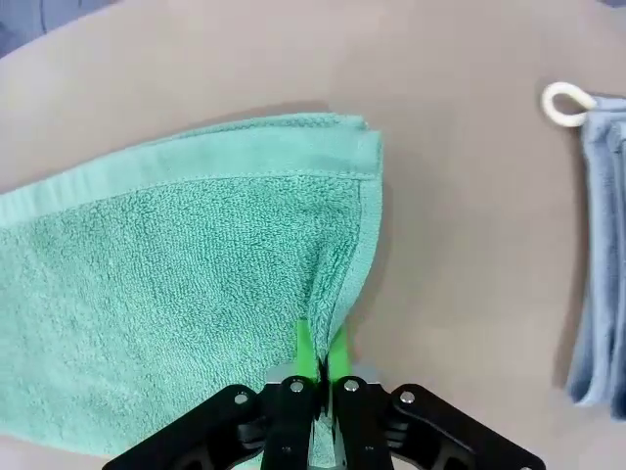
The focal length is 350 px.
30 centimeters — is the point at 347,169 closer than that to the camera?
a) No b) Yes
b)
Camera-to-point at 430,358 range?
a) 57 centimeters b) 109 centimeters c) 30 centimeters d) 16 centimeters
d)
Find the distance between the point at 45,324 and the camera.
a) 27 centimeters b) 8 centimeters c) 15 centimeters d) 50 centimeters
c)
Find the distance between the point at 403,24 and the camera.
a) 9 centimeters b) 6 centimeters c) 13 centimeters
c)
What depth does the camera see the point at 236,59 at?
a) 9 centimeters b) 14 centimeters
b)
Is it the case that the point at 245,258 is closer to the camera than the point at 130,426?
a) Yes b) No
a)
